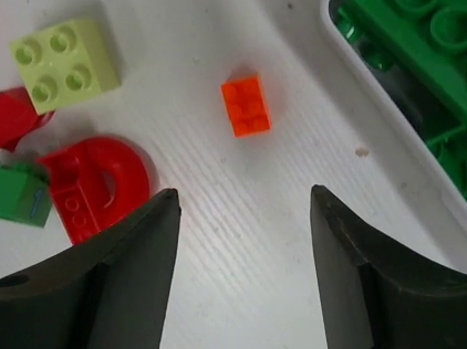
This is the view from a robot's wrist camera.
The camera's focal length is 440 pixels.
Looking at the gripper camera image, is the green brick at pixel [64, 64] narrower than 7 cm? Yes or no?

yes

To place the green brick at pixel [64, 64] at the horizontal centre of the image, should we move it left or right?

right

